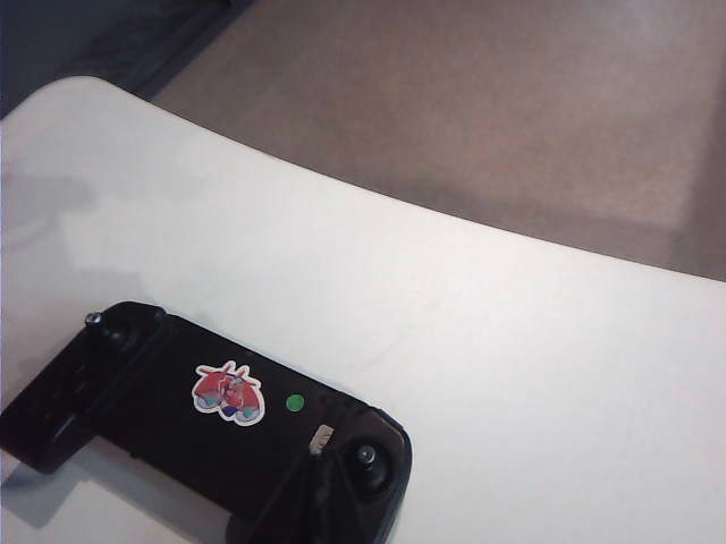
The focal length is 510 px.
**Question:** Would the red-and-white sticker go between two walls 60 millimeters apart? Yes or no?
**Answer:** yes

